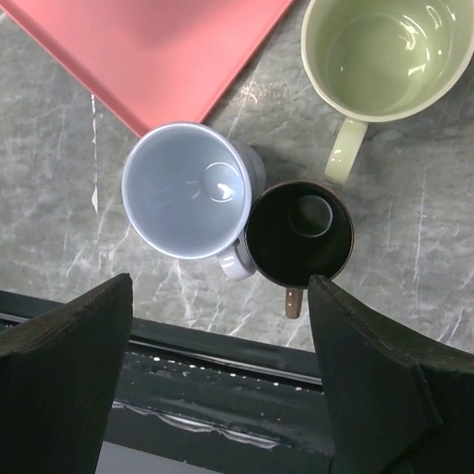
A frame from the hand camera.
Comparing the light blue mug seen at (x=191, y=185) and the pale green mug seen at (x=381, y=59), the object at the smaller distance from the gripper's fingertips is the light blue mug.
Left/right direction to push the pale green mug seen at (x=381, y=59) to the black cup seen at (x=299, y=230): left.
